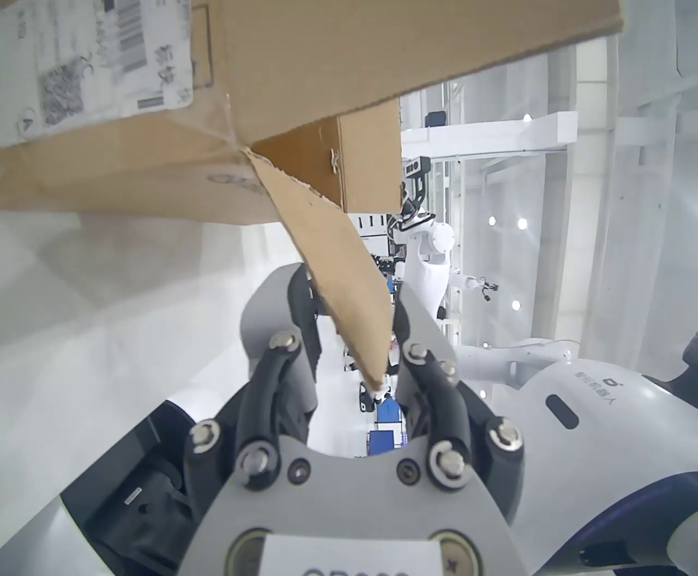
- Depth of the spot at pixel x=143, y=487 from the viewer?
- About 53.9 centimeters.
- For this image, determine the depth of the spot at pixel x=378, y=108.
- About 38.7 centimeters.
- Is it the spot at pixel x=94, y=283 or the spot at pixel x=501, y=364 that's closer to the camera?
- The spot at pixel x=94, y=283.
- How far off is the spot at pixel x=483, y=139 from whoever took this picture?
- About 492.9 centimeters.
